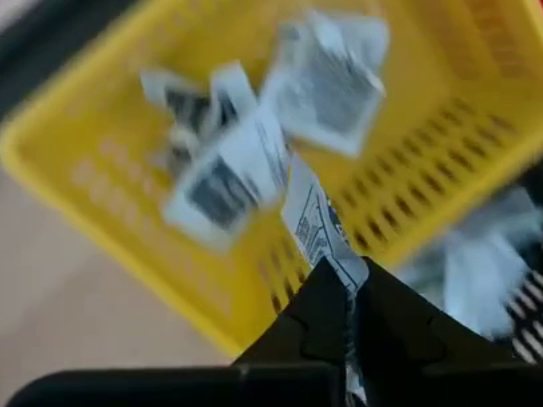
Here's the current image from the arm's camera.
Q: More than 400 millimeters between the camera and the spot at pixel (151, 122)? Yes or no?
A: no
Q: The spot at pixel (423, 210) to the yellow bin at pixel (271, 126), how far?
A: 64 millimeters
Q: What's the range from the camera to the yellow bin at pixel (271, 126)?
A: 163 millimeters
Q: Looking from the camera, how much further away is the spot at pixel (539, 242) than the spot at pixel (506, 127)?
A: 58 millimeters
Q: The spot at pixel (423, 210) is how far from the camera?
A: 155 millimeters
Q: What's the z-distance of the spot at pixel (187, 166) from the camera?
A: 170 millimeters
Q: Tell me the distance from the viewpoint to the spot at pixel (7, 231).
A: 182 millimeters
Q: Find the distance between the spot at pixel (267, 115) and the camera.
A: 160 millimeters
